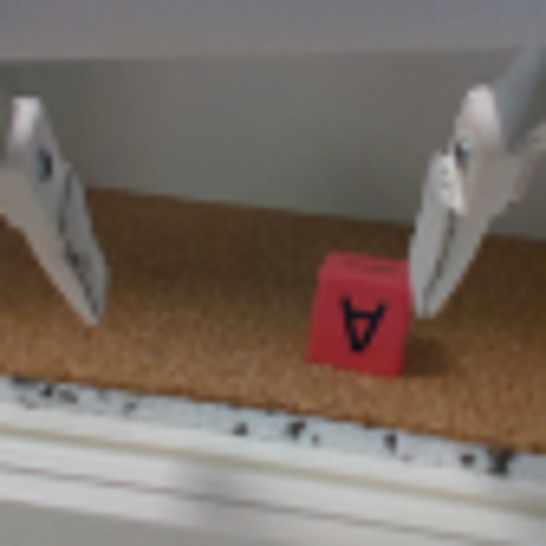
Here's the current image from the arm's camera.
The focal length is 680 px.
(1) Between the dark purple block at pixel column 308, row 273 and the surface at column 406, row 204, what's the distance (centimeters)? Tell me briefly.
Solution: There isn't a dark purple block in this view.
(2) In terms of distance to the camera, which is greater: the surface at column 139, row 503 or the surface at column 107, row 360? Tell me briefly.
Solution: The surface at column 107, row 360 lies farther out.
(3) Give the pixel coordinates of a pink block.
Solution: column 367, row 315
